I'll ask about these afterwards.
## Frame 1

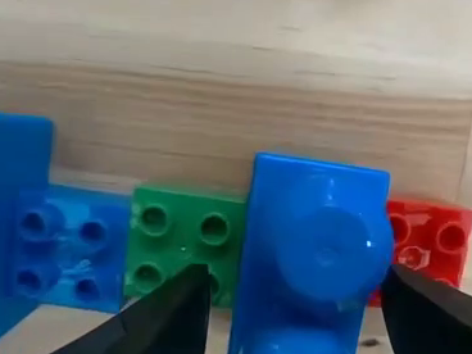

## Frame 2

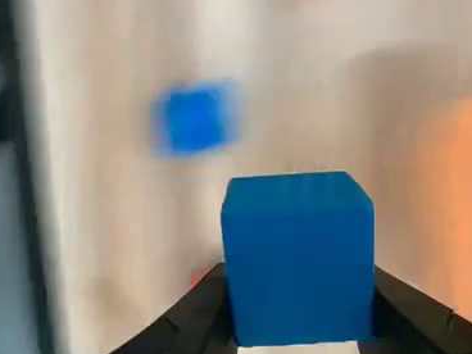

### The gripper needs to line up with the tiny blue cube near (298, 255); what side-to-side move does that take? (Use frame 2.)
left: 0.003m

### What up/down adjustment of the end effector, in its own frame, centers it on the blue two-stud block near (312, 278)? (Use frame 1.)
up: 0.013m

